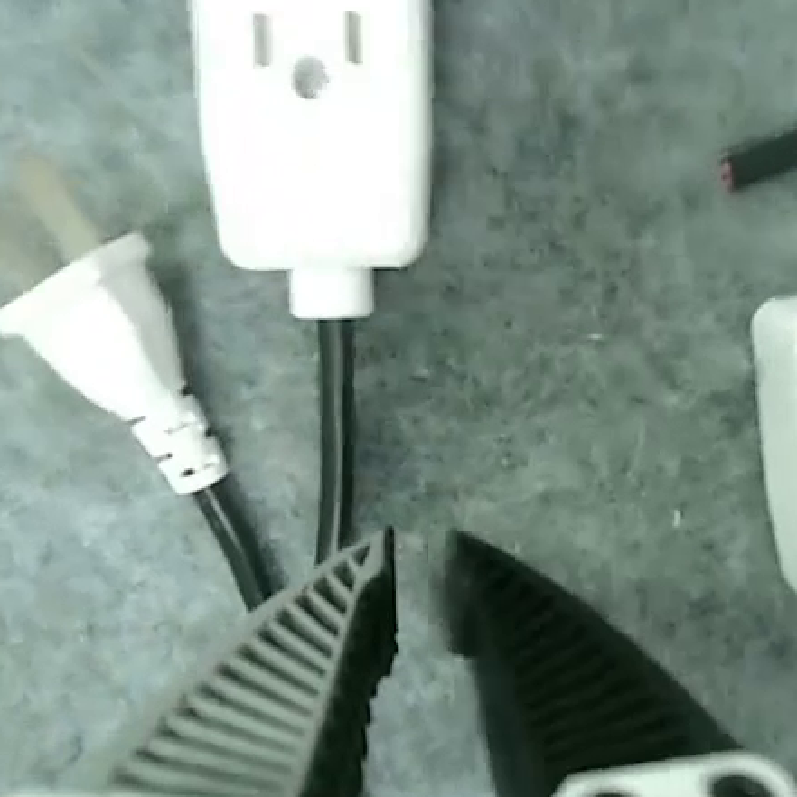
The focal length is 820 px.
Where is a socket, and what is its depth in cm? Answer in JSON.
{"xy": [311, 118], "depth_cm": 10.0}
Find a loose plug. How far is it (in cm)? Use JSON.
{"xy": [100, 317], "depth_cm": 10.9}
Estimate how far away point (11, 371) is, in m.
0.12
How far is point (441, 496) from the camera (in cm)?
12.5
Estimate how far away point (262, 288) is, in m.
0.12
